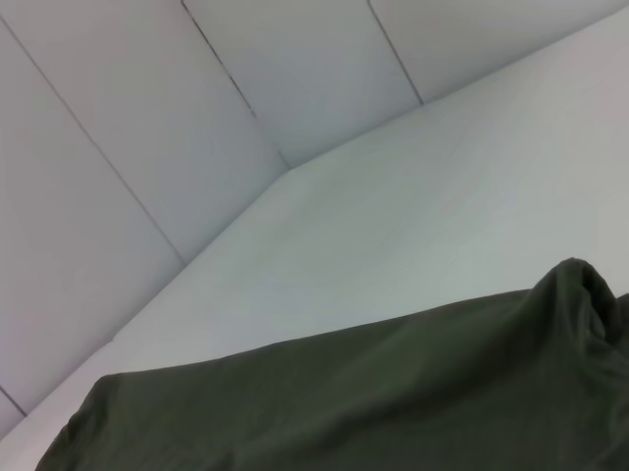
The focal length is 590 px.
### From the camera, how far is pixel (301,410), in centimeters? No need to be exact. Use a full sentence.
The camera sees pixel (301,410) at a depth of 44 centimeters.

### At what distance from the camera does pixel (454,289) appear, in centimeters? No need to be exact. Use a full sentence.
The z-distance from the camera to pixel (454,289) is 46 centimeters.

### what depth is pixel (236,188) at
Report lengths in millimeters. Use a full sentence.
The z-distance from the camera to pixel (236,188) is 1308 millimeters.

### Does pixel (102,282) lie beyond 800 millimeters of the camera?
Yes

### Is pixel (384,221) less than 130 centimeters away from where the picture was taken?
Yes

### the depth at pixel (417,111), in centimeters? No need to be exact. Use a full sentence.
Seen from the camera, pixel (417,111) lies at a depth of 115 centimeters.

